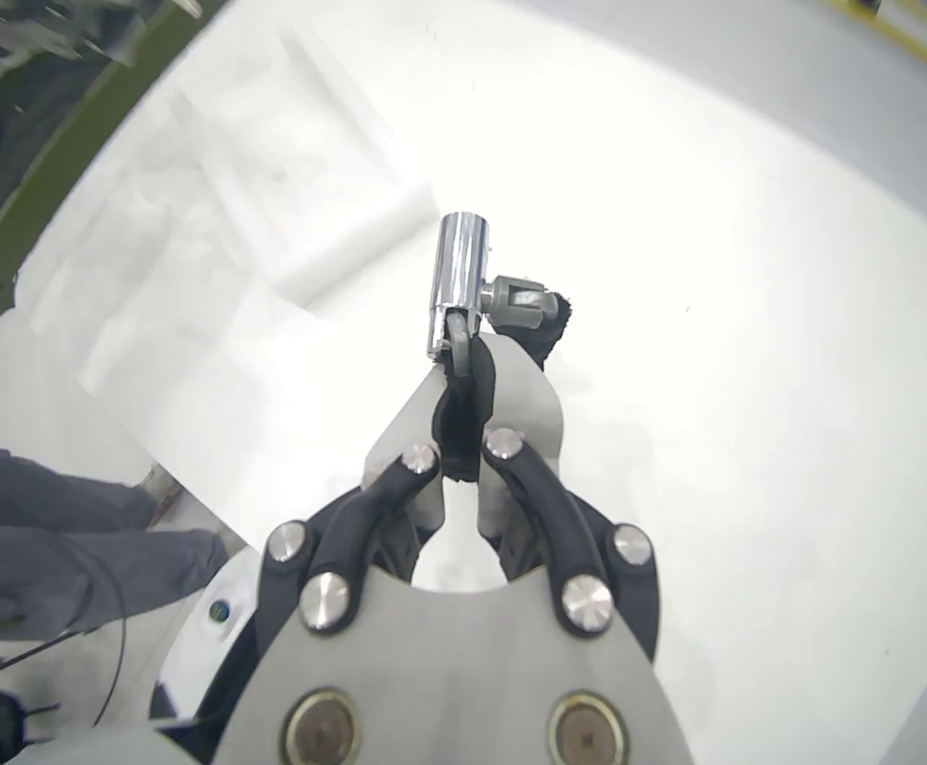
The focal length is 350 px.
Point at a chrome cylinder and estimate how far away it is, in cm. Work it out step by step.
Location: (461, 256)
Edge pixels: (433, 283), (481, 289)
Apparent span = √((481 − 433)² + (289 − 283)²) = 48 px
True span ≈ 1.7 cm
Distance from the camera = focal length × true span / apparent span = 350 × 1.7 / 48 = 12.4 cm
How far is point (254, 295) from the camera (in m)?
0.328
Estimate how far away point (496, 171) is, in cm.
32.5
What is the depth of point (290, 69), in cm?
34.8
